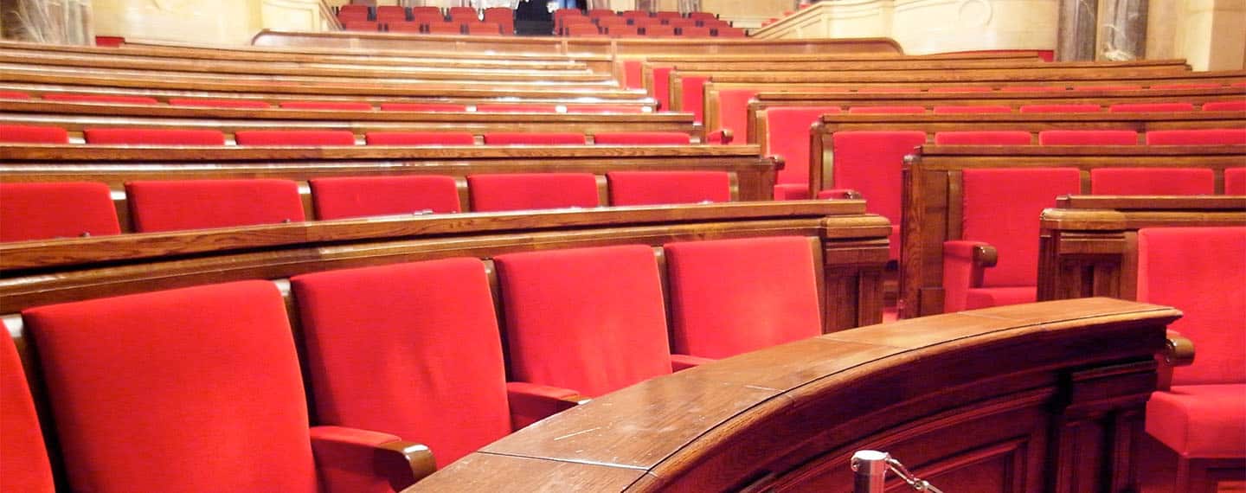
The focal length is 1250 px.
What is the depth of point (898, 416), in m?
2.854
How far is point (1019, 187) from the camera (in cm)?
565.3
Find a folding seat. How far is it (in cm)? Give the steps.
Pixel: (585, 317)
Endpoints: (503, 299), (665, 335)
Size in the image = sqrt((665 - 503)^2 + (335 - 299)^2) = 166 px
True size: about 48.8 cm
Distance = focal length * true size / size in the image = 1250 * 48.8 / 166 = 367.5 cm
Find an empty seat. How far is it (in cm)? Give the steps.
Pixel: (212, 203)
Endpoints: (130, 206), (302, 201)
Size in the image = sqrt((302 - 130)^2 + (206 - 201)^2) = 172 px
True size: about 57.7 cm
Distance = focal length * true size / size in the image = 1250 * 57.7 / 172 = 419.3 cm
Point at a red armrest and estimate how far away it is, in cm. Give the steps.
Pixel: (538, 402)
Endpoints: (511, 405), (586, 397)
Size in the image = sqrt((586 - 511)^2 + (405 - 397)^2) = 75 px
True size: about 20.3 cm
Distance = focal length * true size / size in the image = 1250 * 20.3 / 75 = 338.3 cm
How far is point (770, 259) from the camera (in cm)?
413.3
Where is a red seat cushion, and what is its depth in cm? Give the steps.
Pixel: (407, 354)
Endpoints: (291, 279), (510, 419)
Size in the image = sqrt((510 - 291)^2 + (419 - 279)^2) = 260 px
True size: about 67.7 cm
Distance = focal length * true size / size in the image = 1250 * 67.7 / 260 = 325.5 cm
